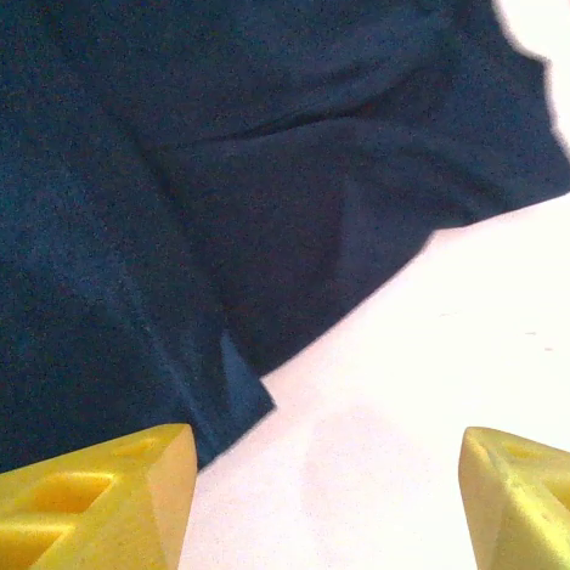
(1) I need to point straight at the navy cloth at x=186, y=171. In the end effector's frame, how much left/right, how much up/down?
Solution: Left 1.9 in, up 1.3 in
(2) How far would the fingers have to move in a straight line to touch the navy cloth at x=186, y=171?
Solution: Approximately 4.1 in
